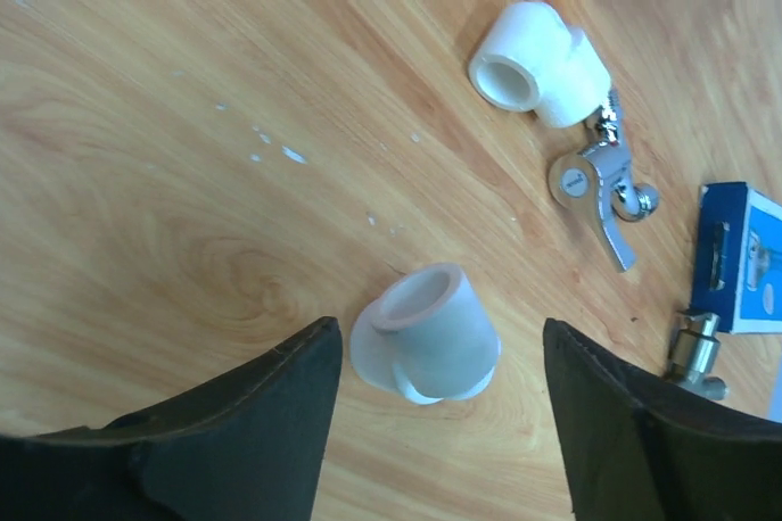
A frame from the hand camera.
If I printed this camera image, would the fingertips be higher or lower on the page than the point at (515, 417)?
The fingertips are higher in the camera image.
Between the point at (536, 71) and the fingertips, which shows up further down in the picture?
The fingertips are further down in the picture.
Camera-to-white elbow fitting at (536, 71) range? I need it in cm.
Somewhere near 19.9cm.
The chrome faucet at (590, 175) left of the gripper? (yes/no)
no
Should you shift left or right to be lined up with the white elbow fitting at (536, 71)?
The white elbow fitting at (536, 71)? right.
